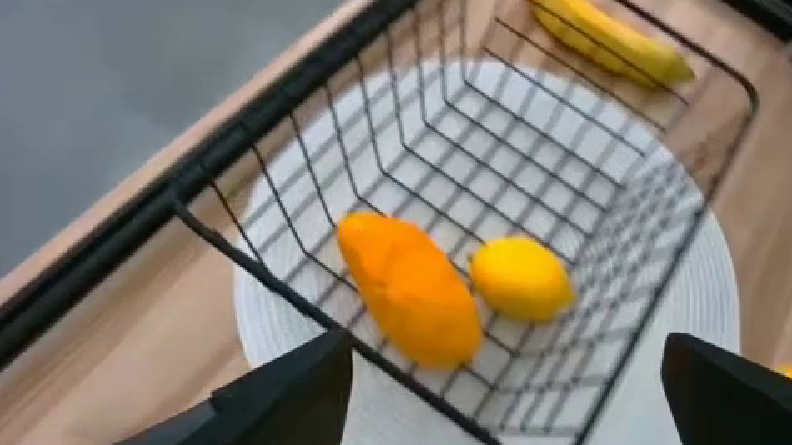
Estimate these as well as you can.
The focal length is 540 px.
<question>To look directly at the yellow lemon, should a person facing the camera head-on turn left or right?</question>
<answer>left</answer>
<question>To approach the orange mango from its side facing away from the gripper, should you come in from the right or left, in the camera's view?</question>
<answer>left</answer>
